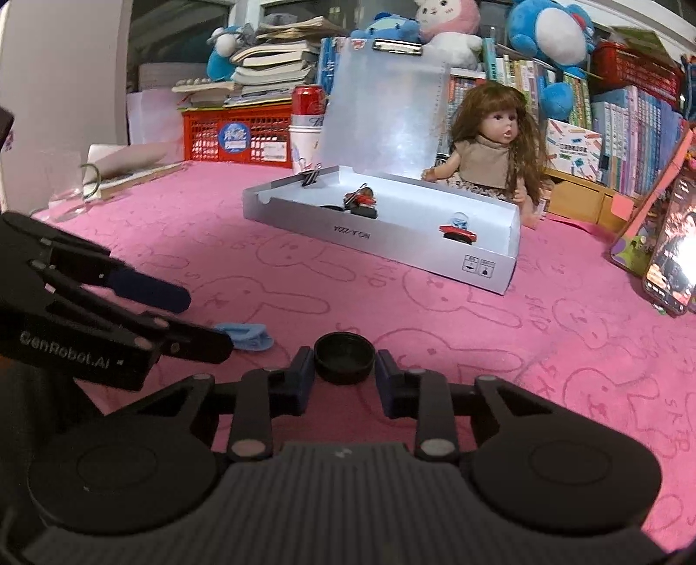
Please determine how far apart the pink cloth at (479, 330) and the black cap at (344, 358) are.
About 0.110 m
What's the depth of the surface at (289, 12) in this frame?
About 0.745 m
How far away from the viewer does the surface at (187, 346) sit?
About 0.137 m
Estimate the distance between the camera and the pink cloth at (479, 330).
About 0.215 m
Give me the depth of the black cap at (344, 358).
About 0.161 m
